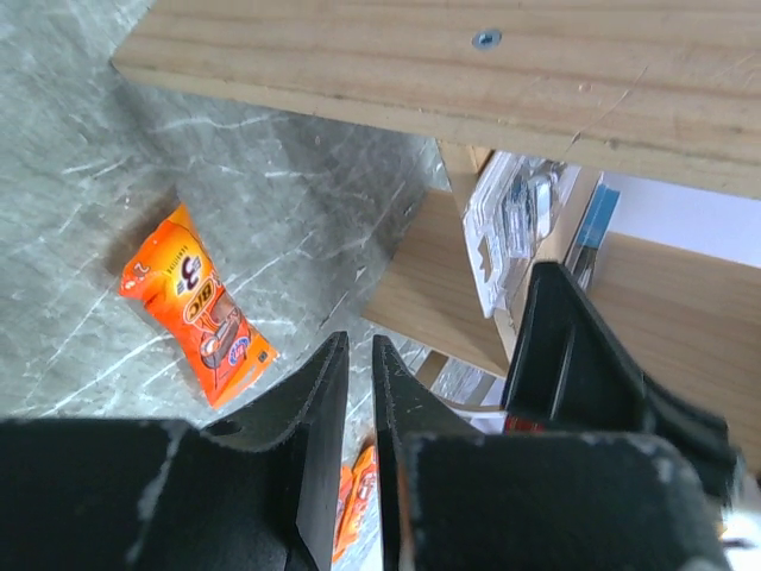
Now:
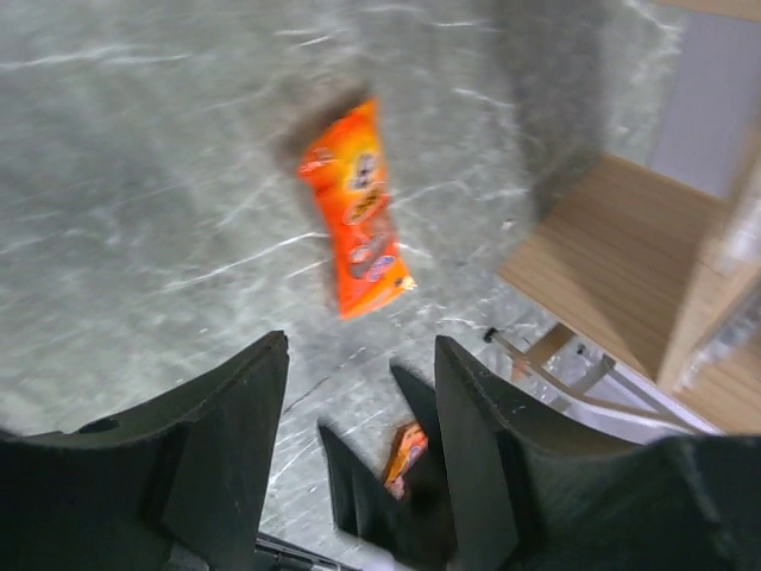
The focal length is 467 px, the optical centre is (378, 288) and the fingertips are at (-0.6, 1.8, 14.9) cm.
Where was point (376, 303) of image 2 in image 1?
[246, 382]
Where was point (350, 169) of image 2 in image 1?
[174, 274]
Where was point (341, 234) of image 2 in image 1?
[183, 335]
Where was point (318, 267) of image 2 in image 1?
[175, 366]
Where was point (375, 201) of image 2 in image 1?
[210, 295]
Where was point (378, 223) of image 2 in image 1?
[226, 309]
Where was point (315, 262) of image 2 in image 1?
[171, 362]
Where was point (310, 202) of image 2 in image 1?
[143, 313]
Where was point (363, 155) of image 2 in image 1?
[184, 258]
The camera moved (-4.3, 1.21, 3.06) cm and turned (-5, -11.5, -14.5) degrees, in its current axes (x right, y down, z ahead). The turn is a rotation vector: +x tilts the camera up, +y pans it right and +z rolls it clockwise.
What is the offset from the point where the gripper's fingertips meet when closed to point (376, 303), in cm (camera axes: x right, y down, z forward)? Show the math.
Match in image 1: (246, 382)
Lens distortion: small
Without the rotation = (246, 382) rotated by (5, 11.5, 14.5) degrees = (330, 315)
Disparity in x = 330 - 376 = -46 px
Pixels from centre = 330 - 378 = -48 px
Depth = (focal length * move right - pixels from centre * move ahead) / disparity = (467 * (-4.3) - (-48) * 3.06) / (-46) = (-2008.1 - (-146.88)) / (-46) = -1861.22 / (-46) = 40.5 cm
Right of the camera = (x - centre x) * depth / focal length = (376 - 378) * 40.5 / 467 = -0.2 cm
Down from the camera = (y - centre y) * depth / focal length = (303 - 288) * 40.5 / 467 = 1.3 cm
Offset = (right, down, depth) - fingertips = (-0.2, 1.3, 40.5) - (-0.6, 1.8, 14.9) = (0.4, -0.5, 25.6) cm
Would closing now pinch that exact spot? no
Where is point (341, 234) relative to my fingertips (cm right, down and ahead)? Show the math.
Match in image 1: (183, 335)
Lens distortion: small
Without the rotation = (183, 335) rotated by (5, 11.5, 14.5) degrees = (285, 257)
Disparity in x = 285 - 341 = -56 px
Pixels from centre = 285 - 378 = -93 px
Depth = (focal length * move right - pixels from centre * move ahead) / disparity = (467 * (-4.3) - (-93) * 3.06) / (-56) = (-2008.1 - (-284.58)) / (-56) = -1723.52 / (-56) = 30.8 cm
Right of the camera = (x - centre x) * depth / focal length = (341 - 378) * 30.8 / 467 = -2.4 cm
Down from the camera = (y - centre y) * depth / focal length = (234 - 288) * 30.8 / 467 = -3.6 cm
Offset = (right, down, depth) - fingertips = (-2.4, -3.6, 30.8) - (-0.6, 1.8, 14.9) = (-1.8, -5.4, 15.9) cm
Would closing now pinch that exact spot? no
